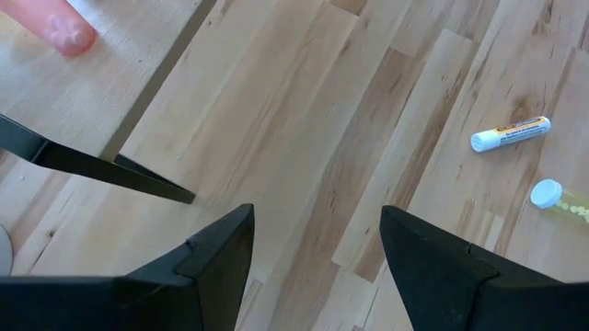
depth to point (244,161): 297 millimeters
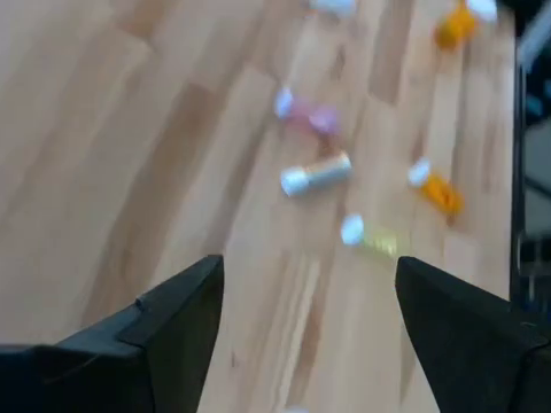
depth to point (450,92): 474 millimeters
